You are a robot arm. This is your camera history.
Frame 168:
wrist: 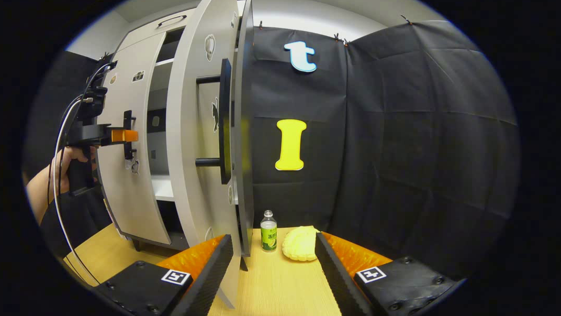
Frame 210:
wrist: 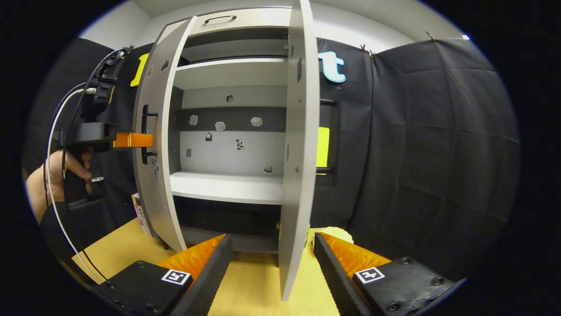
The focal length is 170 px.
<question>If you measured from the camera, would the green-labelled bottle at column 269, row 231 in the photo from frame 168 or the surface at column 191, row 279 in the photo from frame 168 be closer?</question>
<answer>The closer one is the surface at column 191, row 279 in the photo from frame 168.</answer>
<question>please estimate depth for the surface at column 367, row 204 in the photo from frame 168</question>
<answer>That's 793 millimetres.</answer>
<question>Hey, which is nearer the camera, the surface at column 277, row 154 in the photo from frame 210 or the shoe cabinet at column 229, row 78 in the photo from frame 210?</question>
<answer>The shoe cabinet at column 229, row 78 in the photo from frame 210 sits closer.</answer>
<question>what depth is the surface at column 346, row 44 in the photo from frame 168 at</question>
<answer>Close to 826 millimetres.</answer>
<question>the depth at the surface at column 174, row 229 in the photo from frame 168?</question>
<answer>Somewhere near 481 millimetres.</answer>
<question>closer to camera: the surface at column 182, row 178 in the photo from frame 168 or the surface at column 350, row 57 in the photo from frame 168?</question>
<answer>The surface at column 182, row 178 in the photo from frame 168 is closer.</answer>
